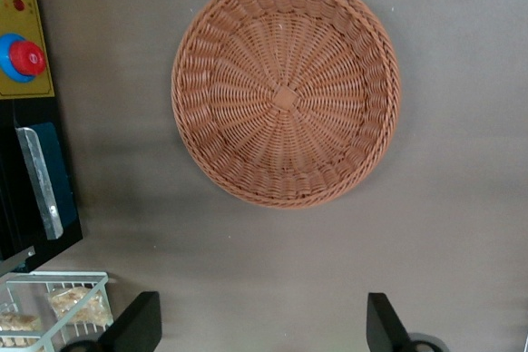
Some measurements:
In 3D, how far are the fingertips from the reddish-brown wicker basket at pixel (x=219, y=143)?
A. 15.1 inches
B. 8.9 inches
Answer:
A. 15.1 inches
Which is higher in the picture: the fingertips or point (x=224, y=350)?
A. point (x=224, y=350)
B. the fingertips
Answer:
B. the fingertips
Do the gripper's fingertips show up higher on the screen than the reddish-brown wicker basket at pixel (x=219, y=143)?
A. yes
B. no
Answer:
B. no
